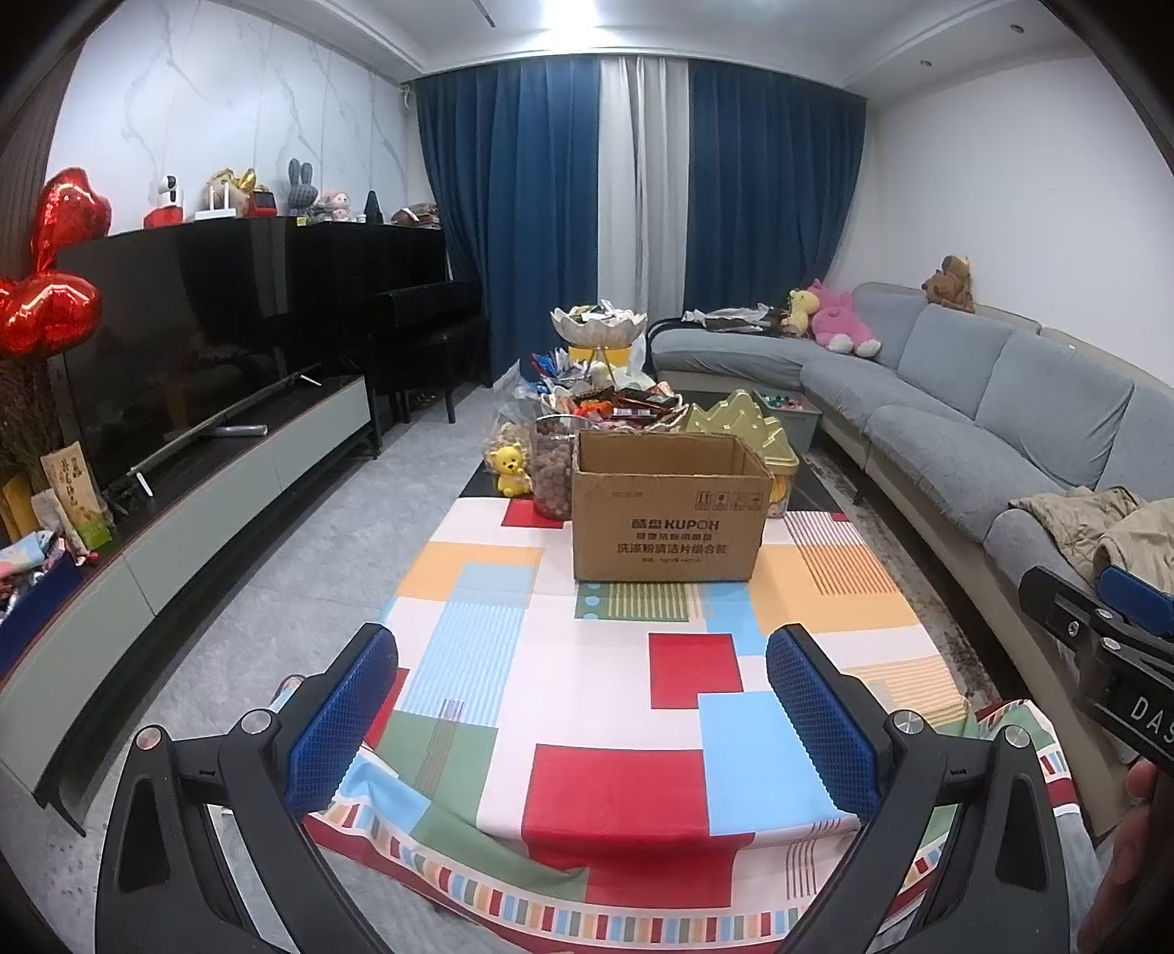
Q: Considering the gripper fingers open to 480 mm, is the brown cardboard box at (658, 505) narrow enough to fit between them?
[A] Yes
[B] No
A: [A] Yes
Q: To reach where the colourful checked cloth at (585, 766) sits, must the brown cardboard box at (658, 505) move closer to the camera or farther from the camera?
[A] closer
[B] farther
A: [A] closer
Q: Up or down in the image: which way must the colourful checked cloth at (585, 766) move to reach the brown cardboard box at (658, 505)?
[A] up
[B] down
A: [A] up
